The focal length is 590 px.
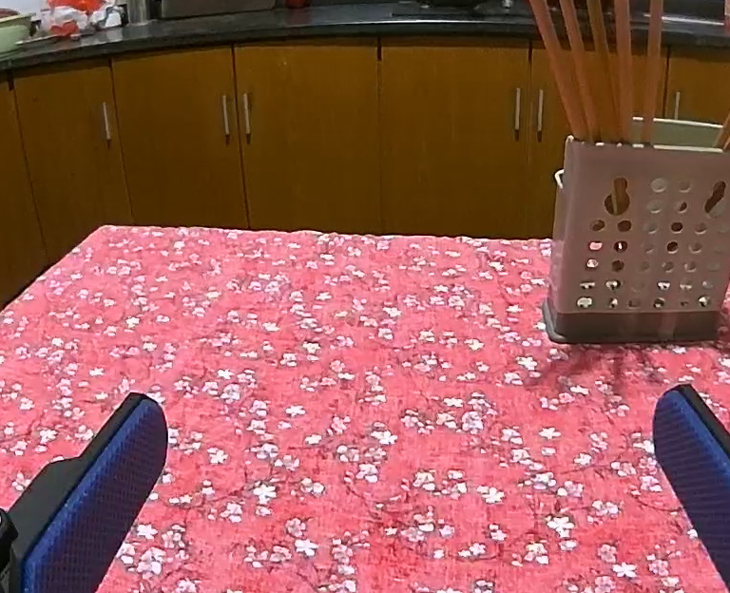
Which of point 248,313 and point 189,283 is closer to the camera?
point 248,313

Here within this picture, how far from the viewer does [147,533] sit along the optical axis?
0.256 metres

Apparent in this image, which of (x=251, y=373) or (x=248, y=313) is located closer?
(x=251, y=373)

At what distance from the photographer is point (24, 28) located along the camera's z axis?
1744 millimetres

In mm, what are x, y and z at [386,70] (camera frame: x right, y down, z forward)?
(48, -552, 1367)

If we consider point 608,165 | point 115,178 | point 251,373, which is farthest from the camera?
point 115,178

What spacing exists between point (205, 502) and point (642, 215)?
29.7cm

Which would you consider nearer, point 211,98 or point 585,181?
point 585,181

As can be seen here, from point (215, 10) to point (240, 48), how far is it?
0.562 metres

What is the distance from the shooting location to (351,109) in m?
1.426

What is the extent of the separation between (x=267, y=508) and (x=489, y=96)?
130.1 centimetres

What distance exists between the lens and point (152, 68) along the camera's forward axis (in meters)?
1.415

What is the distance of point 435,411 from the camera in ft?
1.092

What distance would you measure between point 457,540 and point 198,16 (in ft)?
6.430

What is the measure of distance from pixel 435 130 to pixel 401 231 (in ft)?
0.977

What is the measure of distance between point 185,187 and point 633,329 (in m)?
1.430

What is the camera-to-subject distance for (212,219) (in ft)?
5.339

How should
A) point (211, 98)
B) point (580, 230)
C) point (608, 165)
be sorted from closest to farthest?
point (608, 165) < point (580, 230) < point (211, 98)

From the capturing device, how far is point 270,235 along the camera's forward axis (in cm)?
54.6

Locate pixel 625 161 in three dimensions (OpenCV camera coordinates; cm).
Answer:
(15.1, -7.6, 30.9)

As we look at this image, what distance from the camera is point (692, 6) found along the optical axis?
163.0 cm

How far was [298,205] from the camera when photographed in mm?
1579

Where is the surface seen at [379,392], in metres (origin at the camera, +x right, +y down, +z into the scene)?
(0.008, 0.058, 0.350)
